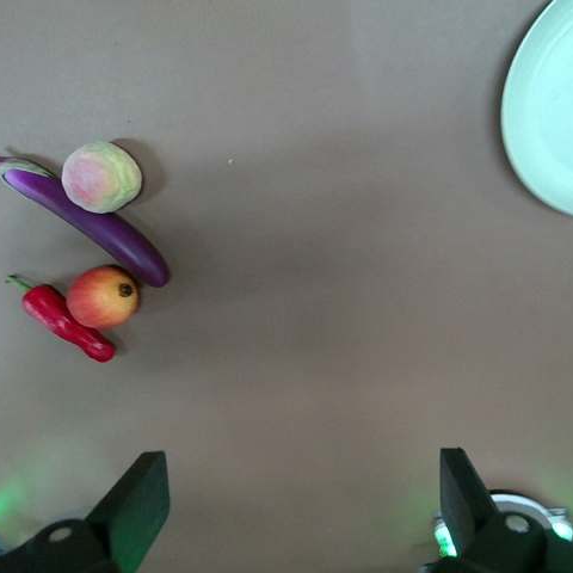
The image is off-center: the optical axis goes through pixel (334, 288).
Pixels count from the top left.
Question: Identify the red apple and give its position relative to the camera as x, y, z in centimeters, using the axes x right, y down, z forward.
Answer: (-27.9, 1.3, 55.0)

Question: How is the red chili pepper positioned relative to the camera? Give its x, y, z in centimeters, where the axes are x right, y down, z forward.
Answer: (-38.2, 2.0, 60.1)

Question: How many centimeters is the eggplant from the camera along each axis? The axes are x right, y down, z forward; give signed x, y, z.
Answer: (-36.0, -13.1, 53.2)

